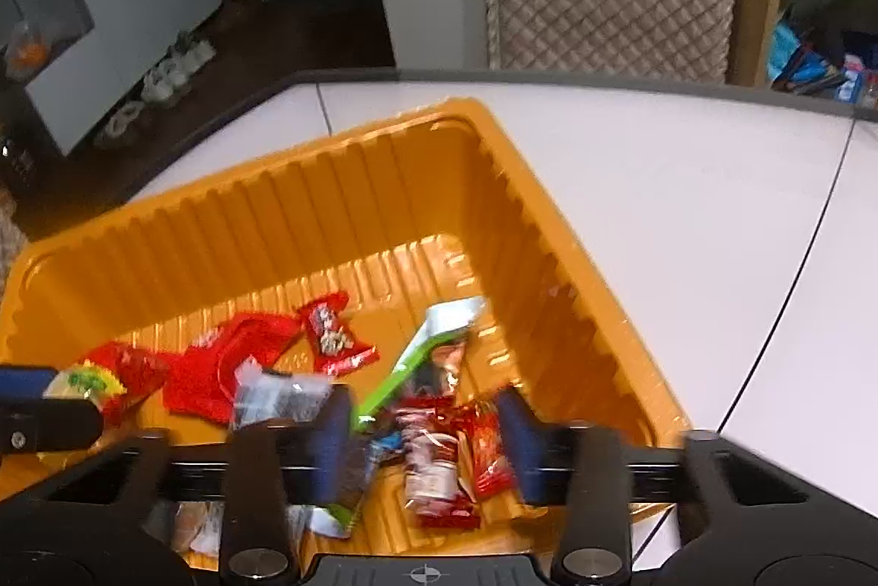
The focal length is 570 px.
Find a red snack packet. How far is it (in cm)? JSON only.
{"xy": [339, 352], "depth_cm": 25.8}
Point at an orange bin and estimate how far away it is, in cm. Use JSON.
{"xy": [415, 211], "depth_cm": 30.0}
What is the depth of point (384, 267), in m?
0.30
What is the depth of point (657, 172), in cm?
32.7
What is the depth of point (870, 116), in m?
0.34
